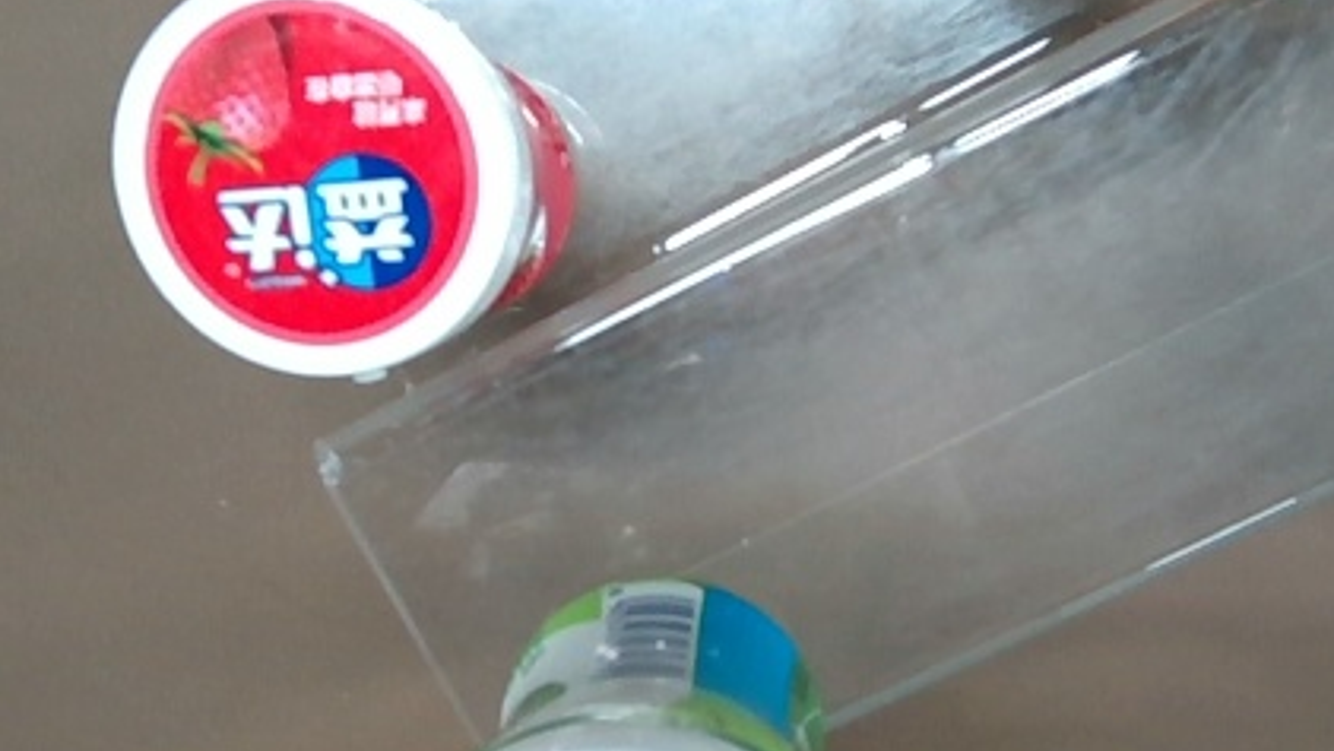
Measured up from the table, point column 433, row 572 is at 15.0 centimetres.
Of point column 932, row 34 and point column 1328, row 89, point column 932, row 34 is lower.
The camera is 34.0 centimetres above the table.
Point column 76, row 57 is 0.0 centimetres above the table.
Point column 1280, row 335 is 14.8 centimetres above the table.
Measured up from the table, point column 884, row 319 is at 14.7 centimetres.
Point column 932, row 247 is 14.7 centimetres above the table.
